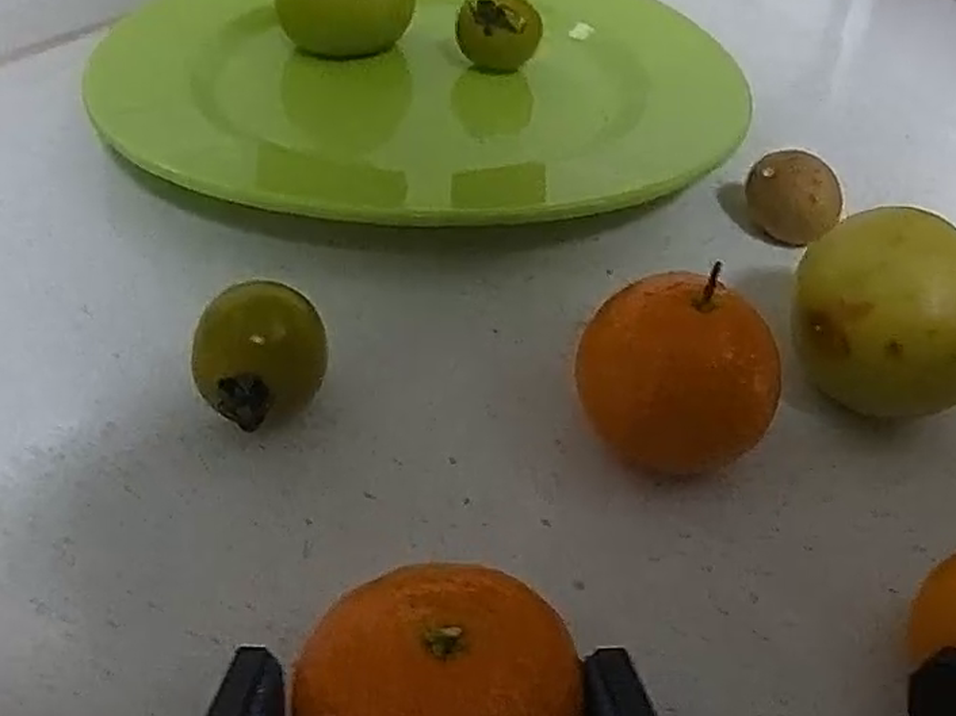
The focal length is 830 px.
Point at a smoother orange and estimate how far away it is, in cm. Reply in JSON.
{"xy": [435, 689], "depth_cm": 10.0}
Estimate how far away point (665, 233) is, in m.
0.221
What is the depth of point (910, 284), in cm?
14.9
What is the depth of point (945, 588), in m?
0.128
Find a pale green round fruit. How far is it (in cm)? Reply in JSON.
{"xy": [894, 305], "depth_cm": 15.0}
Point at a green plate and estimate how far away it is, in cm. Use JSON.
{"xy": [630, 103], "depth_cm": 25.4}
